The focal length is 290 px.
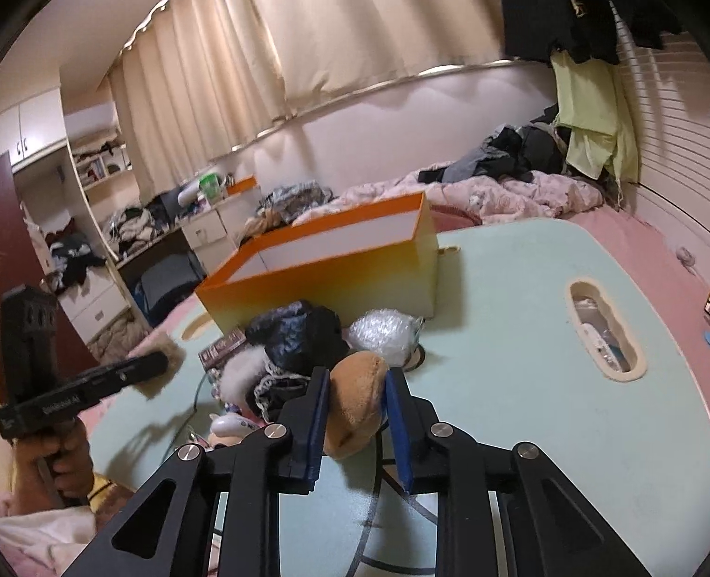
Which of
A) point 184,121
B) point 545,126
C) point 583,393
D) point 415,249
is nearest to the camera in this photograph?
point 583,393

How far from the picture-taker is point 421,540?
0.088 meters

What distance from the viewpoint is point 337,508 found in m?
0.115

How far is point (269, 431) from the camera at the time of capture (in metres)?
0.072

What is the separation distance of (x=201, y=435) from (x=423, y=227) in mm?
249

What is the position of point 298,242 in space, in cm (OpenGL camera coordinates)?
(-7.0, 5.8, -35.5)

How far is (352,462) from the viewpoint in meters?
0.138

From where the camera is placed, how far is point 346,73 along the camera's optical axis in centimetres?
113.1

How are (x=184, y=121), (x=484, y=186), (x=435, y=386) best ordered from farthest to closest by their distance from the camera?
(x=184, y=121) → (x=484, y=186) → (x=435, y=386)

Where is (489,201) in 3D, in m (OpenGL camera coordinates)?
(0.294, 0.194, -0.566)

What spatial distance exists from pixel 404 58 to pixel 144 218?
6.604 ft

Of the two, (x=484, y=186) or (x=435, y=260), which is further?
(x=484, y=186)

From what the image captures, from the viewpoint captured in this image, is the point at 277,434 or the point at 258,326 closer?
the point at 277,434

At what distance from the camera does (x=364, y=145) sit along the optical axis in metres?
1.361

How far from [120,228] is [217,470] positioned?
2325mm

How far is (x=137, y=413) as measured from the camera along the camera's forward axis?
0.237 meters

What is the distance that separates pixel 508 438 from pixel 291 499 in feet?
0.398

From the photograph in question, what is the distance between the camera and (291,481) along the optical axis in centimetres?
6.0

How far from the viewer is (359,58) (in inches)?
41.86

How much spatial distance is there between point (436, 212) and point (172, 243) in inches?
80.28

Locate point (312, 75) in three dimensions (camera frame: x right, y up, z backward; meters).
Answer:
(-0.217, 1.110, -1.189)

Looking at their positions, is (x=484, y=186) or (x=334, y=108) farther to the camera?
(x=334, y=108)

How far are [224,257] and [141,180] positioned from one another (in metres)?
1.176
